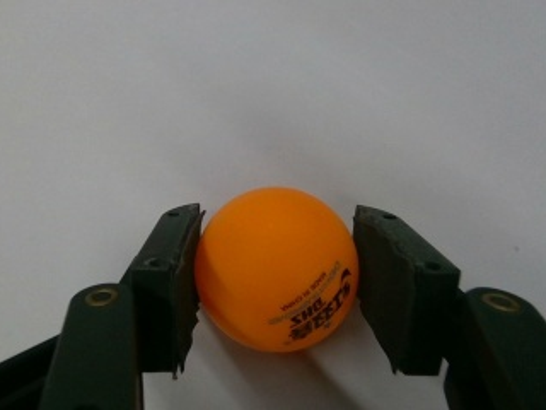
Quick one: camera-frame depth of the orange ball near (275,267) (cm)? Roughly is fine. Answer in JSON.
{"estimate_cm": 7}
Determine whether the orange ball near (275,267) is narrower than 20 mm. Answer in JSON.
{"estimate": false}
